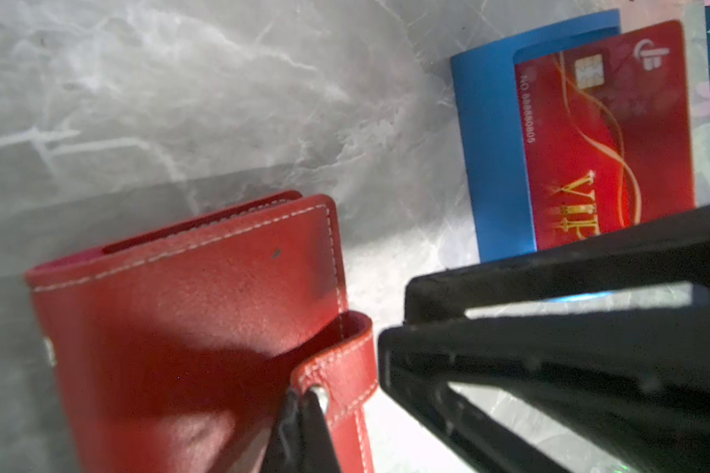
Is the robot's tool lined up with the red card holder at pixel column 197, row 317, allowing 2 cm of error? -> Nope.
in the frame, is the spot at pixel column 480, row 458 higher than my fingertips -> Nope.
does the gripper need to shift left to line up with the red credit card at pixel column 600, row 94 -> Nope.
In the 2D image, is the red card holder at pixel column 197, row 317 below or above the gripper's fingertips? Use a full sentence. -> The red card holder at pixel column 197, row 317 appears above the gripper's fingertips in the 2D image.
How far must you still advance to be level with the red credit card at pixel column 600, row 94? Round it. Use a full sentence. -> Depth-wise, along the approach, the red credit card at pixel column 600, row 94 lies in front of the fingers by 3 in.
